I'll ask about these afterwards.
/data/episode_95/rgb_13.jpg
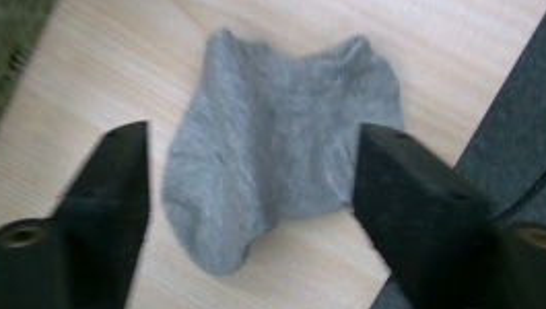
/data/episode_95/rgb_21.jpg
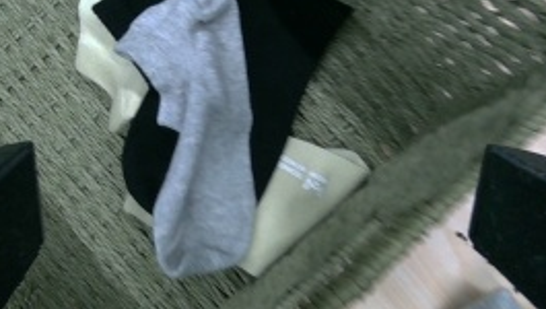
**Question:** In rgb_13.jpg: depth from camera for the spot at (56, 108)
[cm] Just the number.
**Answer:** 19.9

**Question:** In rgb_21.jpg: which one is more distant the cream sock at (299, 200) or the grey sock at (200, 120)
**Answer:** cream sock

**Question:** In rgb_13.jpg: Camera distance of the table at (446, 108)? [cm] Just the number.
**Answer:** 20.2

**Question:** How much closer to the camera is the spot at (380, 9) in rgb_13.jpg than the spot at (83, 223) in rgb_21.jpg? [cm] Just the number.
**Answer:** 5.7

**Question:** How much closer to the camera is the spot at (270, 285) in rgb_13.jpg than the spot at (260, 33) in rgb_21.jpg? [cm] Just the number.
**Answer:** 3.8

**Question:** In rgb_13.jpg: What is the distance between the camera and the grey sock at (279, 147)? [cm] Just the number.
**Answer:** 20.1

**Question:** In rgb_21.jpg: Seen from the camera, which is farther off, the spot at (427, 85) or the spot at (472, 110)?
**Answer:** spot at (427, 85)

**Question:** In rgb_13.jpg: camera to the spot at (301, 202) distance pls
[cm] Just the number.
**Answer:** 20.4

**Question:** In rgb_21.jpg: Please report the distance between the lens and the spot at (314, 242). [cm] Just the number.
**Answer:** 22.0

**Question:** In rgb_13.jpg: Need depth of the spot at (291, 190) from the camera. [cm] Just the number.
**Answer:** 20.4

